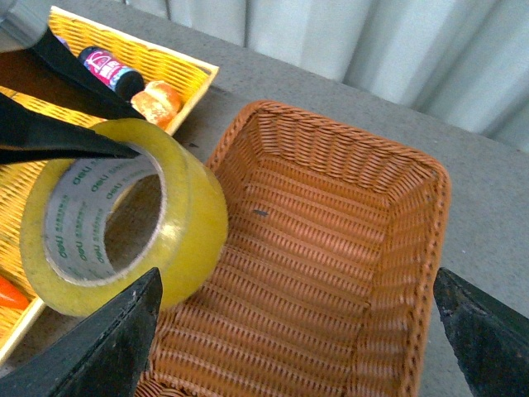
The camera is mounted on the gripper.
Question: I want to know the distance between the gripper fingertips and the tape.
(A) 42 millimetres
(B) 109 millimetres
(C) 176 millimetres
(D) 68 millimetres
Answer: (C)

